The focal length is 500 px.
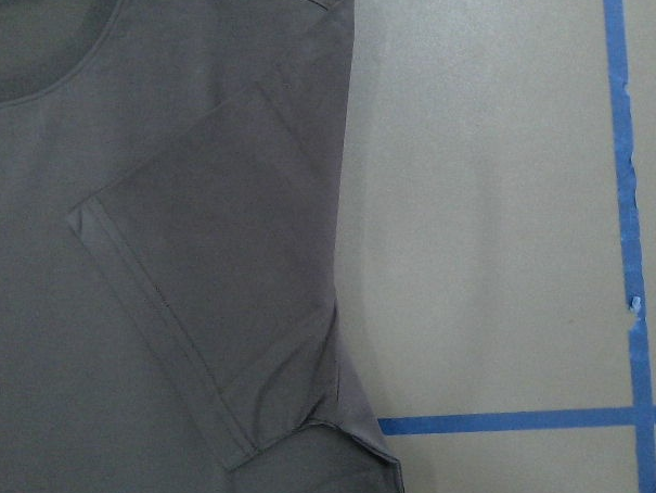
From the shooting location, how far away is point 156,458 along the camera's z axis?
289mm

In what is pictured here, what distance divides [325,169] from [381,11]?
94 millimetres

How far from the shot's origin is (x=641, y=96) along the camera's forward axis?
0.876 ft

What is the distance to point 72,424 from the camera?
29.5 centimetres

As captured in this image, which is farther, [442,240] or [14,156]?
[14,156]

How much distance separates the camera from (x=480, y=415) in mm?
275

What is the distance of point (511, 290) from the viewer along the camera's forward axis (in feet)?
0.898

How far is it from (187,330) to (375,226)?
12.3 cm

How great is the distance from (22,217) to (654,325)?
1.194 ft

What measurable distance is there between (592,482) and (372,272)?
163 millimetres

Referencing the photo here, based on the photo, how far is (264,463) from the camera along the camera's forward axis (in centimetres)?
28.3

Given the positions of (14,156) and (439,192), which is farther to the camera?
(14,156)

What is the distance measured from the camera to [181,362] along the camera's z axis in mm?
288

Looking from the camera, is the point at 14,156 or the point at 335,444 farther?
the point at 14,156

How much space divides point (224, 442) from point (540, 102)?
258mm

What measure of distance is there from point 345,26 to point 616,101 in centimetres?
15.3

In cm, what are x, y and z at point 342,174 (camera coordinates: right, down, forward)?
(0.8, -4.1, 28.4)

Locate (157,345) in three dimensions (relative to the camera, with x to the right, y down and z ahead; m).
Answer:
(-0.098, 0.057, 0.290)

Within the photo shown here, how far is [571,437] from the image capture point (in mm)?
269

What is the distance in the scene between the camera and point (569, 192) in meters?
0.271

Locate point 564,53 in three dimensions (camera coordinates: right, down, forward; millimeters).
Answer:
(128, -105, 272)
